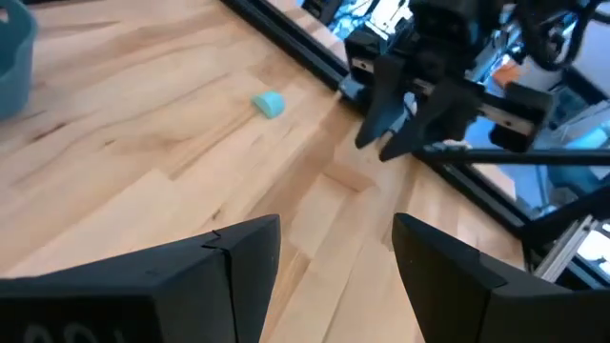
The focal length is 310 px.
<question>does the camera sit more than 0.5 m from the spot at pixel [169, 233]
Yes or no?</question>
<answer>no</answer>
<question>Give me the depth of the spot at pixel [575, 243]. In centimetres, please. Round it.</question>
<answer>47 cm</answer>
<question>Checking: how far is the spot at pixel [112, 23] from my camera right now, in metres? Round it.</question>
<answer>0.37 m</answer>
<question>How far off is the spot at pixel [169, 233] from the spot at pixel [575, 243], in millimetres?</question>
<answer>575 mm</answer>
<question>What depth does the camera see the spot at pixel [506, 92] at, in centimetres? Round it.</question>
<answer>23 cm</answer>
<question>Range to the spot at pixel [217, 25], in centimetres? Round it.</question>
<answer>48 cm</answer>
